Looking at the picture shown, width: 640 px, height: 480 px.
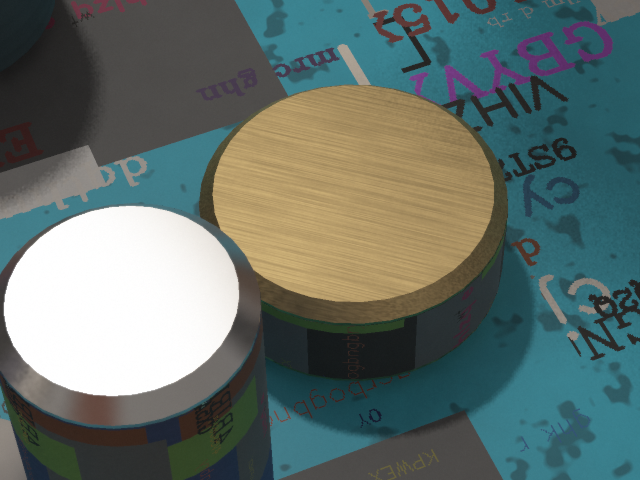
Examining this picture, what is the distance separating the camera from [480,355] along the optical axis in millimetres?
491

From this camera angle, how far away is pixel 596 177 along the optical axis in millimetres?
530

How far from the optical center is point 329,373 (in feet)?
1.573

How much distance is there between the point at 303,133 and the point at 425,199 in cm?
4.1

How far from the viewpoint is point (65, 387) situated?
0.326 meters

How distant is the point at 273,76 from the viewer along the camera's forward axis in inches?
21.95

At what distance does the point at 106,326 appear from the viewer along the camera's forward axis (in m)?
0.334

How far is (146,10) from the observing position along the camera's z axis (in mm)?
577

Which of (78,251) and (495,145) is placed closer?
(78,251)

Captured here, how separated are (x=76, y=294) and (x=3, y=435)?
106mm

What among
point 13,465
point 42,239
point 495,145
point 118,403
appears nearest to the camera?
point 118,403

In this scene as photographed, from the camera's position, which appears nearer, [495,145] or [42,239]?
[42,239]

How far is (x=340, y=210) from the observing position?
478 millimetres

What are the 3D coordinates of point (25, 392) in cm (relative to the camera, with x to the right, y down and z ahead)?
(-5.5, 2.8, 33.0)

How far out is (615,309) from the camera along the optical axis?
0.500m

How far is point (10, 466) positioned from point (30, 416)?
0.320 feet

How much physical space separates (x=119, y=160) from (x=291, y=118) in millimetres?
66

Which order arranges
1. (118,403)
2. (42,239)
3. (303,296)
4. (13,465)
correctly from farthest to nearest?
(303,296) → (13,465) → (42,239) → (118,403)

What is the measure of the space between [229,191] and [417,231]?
53 mm

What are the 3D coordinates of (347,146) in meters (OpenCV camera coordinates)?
(0.008, -0.026, 0.492)

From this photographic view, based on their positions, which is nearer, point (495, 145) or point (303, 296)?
point (303, 296)

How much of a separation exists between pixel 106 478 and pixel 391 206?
0.527ft

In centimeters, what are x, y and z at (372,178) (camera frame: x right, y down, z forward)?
(1.4, -1.7, 48.5)
